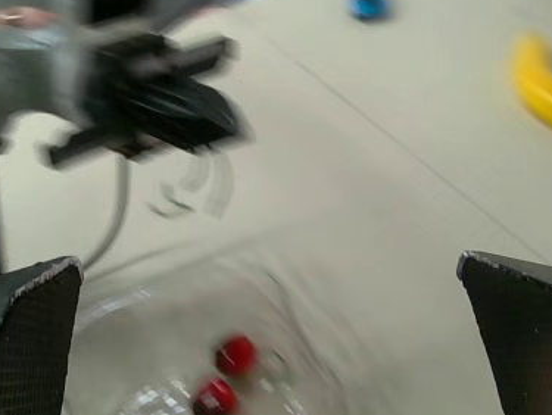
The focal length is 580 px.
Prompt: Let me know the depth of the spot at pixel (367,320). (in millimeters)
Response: 411 millimeters

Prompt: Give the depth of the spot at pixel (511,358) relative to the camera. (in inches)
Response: 3.5 inches

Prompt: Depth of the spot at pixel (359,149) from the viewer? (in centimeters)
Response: 56.2 centimeters

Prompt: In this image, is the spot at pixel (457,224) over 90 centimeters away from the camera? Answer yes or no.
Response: No

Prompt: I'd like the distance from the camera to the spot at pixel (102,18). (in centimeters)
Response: 28.3 centimeters

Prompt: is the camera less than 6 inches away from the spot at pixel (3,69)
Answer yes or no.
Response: No

